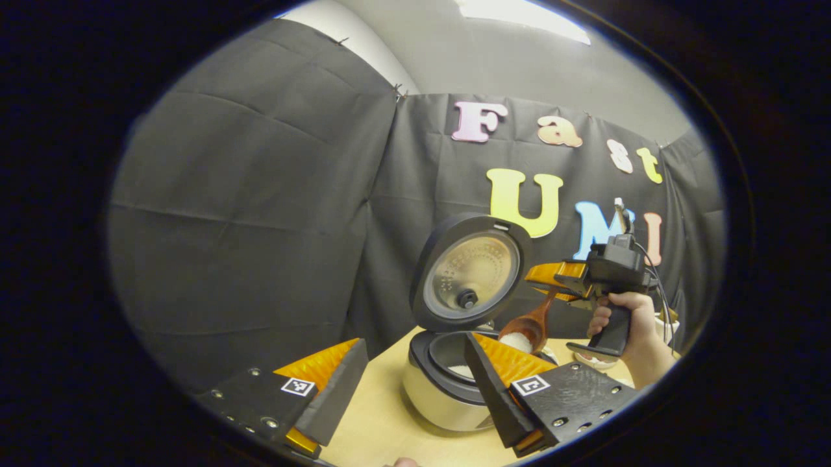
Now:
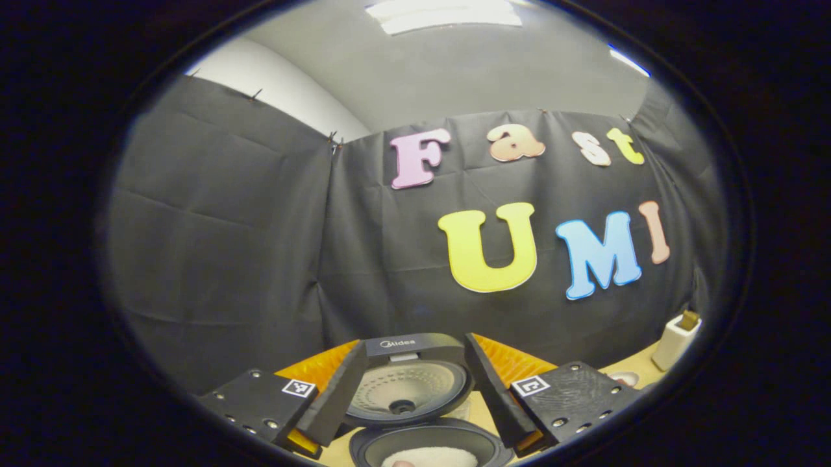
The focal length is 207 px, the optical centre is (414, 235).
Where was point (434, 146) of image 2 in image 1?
[493, 116]
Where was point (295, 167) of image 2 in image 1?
[367, 103]
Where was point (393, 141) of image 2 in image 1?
[458, 103]
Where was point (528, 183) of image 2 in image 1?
[562, 165]
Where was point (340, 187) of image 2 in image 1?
[403, 128]
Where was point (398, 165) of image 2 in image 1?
[459, 122]
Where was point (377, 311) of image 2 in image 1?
[419, 235]
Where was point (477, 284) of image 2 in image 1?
hidden
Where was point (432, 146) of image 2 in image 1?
[490, 116]
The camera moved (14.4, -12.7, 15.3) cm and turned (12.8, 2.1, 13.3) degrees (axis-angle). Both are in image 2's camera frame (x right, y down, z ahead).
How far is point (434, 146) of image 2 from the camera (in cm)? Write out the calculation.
In image 1: (493, 116)
Lens distortion: too large to triangulate
Depth by eye ≈ 92.6 cm
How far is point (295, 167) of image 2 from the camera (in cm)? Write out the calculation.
In image 1: (367, 103)
Lens distortion: too large to triangulate
Depth by eye ≈ 83.3 cm
